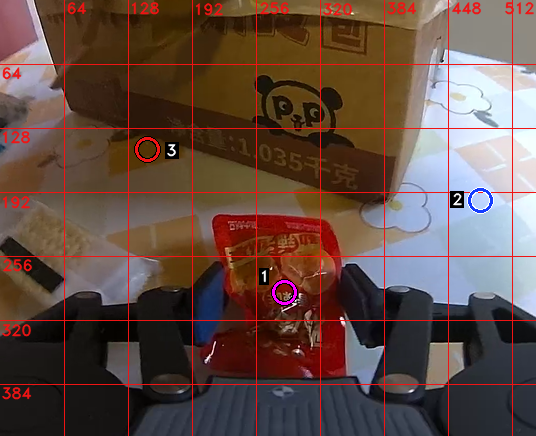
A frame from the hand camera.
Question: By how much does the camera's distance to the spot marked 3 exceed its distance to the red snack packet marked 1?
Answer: 13.4 cm.

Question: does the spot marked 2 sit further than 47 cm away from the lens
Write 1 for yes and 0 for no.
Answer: 0

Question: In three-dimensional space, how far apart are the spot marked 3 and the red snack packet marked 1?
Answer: 17.8 cm or so.

